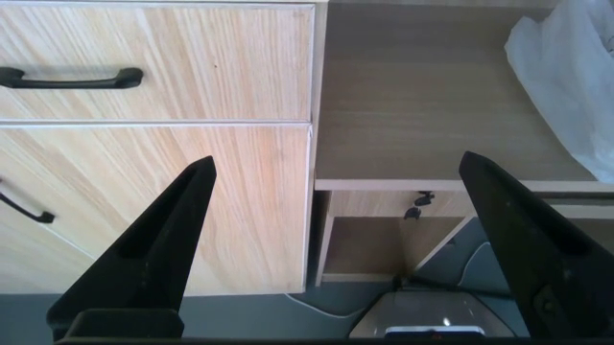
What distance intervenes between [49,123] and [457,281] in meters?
1.17

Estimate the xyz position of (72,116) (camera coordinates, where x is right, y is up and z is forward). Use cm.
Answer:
(-25.3, 6.8, 34.0)

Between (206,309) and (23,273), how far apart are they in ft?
1.59

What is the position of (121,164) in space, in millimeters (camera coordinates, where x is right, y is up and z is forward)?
(-241, 20, 411)

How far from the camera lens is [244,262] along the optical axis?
2.403ft

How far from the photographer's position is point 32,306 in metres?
1.00

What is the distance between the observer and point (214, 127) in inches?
14.09

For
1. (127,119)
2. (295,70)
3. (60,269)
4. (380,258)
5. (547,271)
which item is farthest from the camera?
(380,258)

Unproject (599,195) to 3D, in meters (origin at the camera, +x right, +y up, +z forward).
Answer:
(0.518, -0.029, 0.572)

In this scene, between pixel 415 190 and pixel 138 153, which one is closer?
pixel 138 153

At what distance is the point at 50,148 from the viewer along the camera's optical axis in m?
0.38

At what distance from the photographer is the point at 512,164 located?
1.576 ft

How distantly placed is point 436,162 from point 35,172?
1.825 feet

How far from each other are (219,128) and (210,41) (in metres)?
0.11

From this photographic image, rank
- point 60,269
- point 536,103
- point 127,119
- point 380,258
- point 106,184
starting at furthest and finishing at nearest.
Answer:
point 380,258 > point 60,269 > point 536,103 > point 106,184 > point 127,119

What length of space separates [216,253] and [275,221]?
0.665ft

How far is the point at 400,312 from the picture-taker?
101.1 cm

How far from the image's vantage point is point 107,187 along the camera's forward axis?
455 millimetres

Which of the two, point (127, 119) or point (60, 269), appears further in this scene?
point (60, 269)

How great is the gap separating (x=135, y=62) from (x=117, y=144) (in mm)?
132

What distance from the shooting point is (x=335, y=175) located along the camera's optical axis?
455mm

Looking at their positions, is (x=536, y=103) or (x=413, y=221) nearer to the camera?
(x=536, y=103)

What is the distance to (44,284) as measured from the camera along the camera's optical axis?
0.88m
